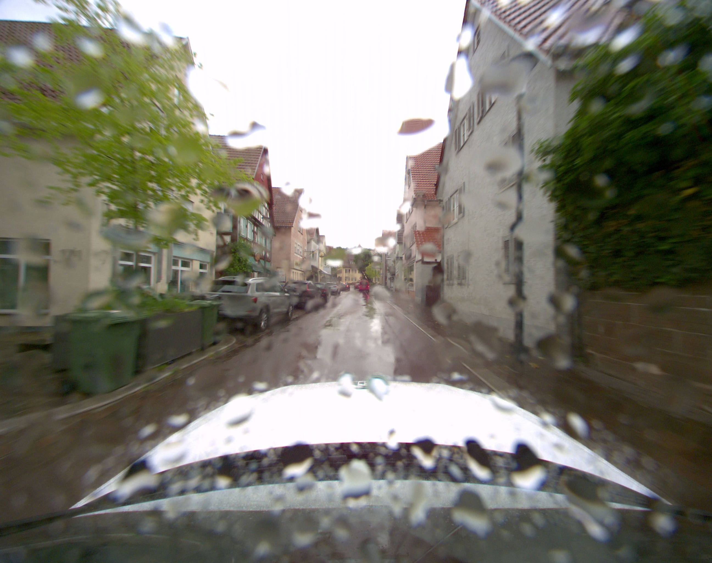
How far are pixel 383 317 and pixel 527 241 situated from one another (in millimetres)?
6483

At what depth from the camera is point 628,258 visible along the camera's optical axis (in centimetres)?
369

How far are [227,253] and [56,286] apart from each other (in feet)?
29.0

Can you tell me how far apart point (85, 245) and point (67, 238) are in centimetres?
47

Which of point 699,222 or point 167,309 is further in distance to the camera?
point 167,309

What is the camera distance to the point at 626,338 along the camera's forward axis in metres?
3.87

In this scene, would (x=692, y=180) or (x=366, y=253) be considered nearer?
(x=692, y=180)

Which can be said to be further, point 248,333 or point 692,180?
point 248,333

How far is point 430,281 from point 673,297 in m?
14.0

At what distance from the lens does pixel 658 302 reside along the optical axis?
3.49 meters

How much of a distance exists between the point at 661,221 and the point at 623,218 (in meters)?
0.42

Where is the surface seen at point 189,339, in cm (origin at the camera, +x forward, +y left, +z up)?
(525, 337, -117)

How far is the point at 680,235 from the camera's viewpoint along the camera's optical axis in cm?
307

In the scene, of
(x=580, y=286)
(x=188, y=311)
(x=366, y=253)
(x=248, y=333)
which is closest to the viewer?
(x=580, y=286)

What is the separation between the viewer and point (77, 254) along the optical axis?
24.6 feet

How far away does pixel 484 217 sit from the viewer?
27.3 feet

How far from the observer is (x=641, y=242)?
341cm

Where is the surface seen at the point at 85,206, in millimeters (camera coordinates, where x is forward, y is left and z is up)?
(7538, 7804, 2035)

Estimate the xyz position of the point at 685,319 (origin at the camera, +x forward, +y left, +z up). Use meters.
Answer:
(3.20, -3.89, -0.46)

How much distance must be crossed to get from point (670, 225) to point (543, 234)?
8.10ft

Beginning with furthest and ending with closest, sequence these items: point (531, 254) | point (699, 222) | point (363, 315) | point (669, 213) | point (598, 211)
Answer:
point (363, 315), point (531, 254), point (598, 211), point (669, 213), point (699, 222)

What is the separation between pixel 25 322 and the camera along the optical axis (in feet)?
24.1

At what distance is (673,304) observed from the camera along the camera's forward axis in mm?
3309
